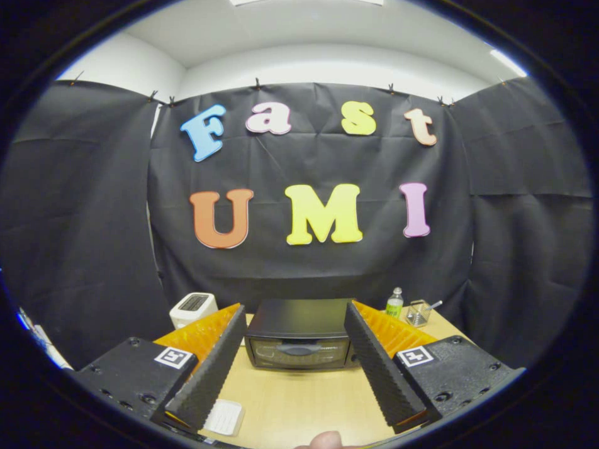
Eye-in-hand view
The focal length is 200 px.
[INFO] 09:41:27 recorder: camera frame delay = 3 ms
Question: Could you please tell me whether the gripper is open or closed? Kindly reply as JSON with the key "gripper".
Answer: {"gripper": "open"}

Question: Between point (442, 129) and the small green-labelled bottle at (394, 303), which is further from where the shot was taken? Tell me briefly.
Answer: Point (442, 129), I'd say.

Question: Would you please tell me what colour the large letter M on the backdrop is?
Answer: The letter M is yellow.

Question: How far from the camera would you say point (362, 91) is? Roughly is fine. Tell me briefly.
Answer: Approximately 888 millimeters.

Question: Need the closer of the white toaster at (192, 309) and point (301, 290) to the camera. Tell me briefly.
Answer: Going with the white toaster at (192, 309).

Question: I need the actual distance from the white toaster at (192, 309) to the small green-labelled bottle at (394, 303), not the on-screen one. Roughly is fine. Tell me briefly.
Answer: Roughly 725 millimeters.

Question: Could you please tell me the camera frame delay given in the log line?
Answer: The camera frame delay is 3 ms.

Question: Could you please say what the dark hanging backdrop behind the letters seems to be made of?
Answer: The backdrop seems to be made of fabric.

